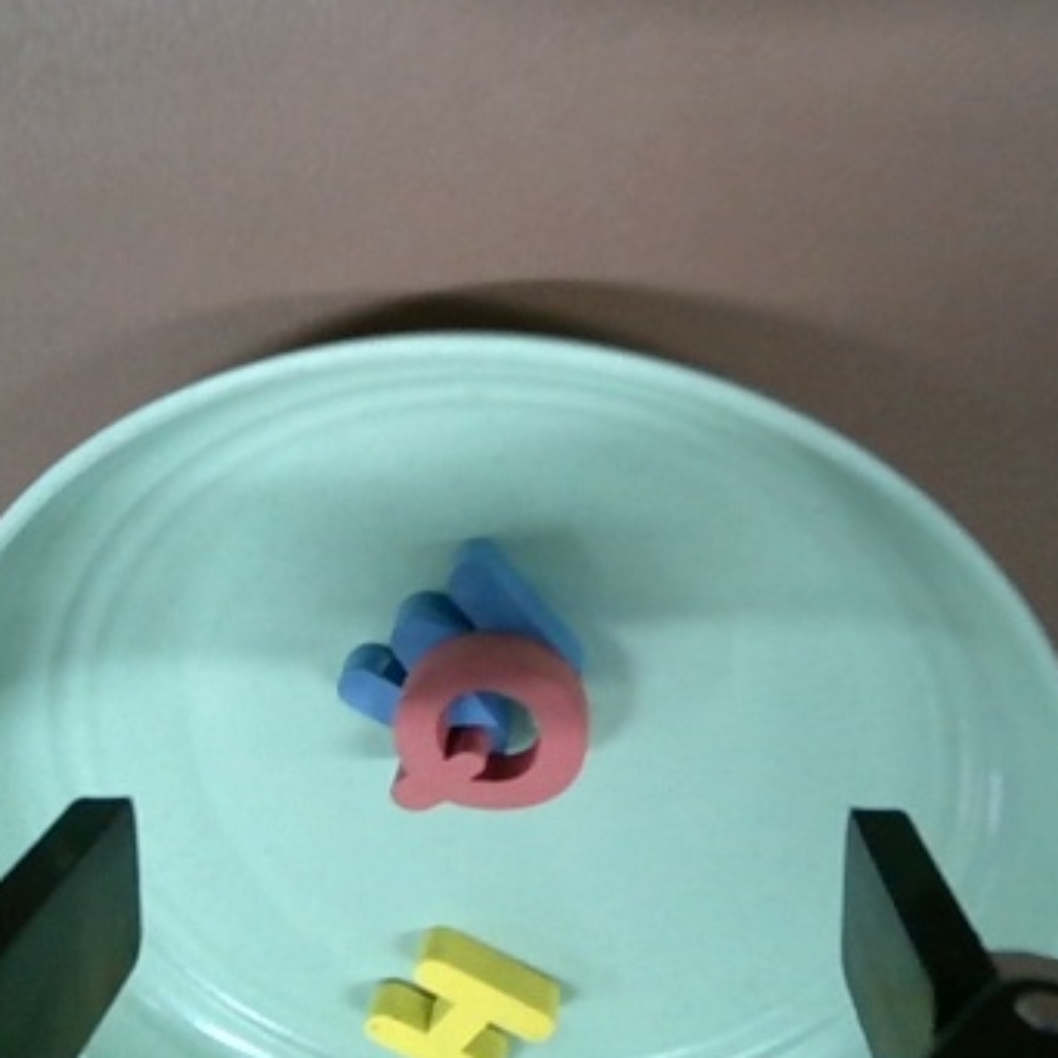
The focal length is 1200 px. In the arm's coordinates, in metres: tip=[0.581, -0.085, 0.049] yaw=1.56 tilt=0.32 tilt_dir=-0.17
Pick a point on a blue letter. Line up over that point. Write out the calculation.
Blue letter: pixel (453, 626)
Going straight down, the gripper lands at: (517, 708)
Error right in the image ≈ -0.011 m
Error up in the image ≈ 0.010 m
Image right, in the arm's axes = (cos(yaw), sin(yaw)) = (cos(1.56), sin(1.56)) = (0.011, 1.000)
Image up, in the arm's axes = (-sin(yaw), cos(yaw)) = (-1.000, 0.011)
Move = error right · image right + error up · image up = -0.011 · (0.011, 1.000) + 0.010 · (-1.000, 0.011) = (-0.010, -0.011) m
New position = tip + move = (0.581, -0.085) + (-0.010, -0.011) = (0.571, -0.096) m
Distance to move = √((-0.010)² + (-0.011)²) = 0.015 m
Lined up to begin with (within 0.02 m)? 0.015 < 0.02, so yes
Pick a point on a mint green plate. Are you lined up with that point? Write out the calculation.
Mint green plate: pixel (778, 682)
Going straight down, the gripper lands at: (517, 708)
Error right in the image ≈ 0.044 m
Error up in the image ≈ -0.007 m (as if seen from straight overhead; perspective puts the point's pixel above the landing spot)
Image right, in the arm's axes = (cos(yaw), sin(yaw)) = (cos(1.56), sin(1.56)) = (0.011, 1.000)
Image up, in the arm's axes = (-sin(yaw), cos(yaw)) = (-1.000, 0.011)
Move = error right · image right + error up · image up = 0.044 · (0.011, 1.000) + (-0.007) · (-1.000, 0.011) = (0.007, 0.044) m
New position = tip + move = (0.581, -0.085) + (0.007, 0.044) = (0.588, -0.041) m
Distance to move = √(0.007² + 0.044²) = 0.045 m
Lined up (within 0.02 m)? 0.045 ≥ 0.02, so no
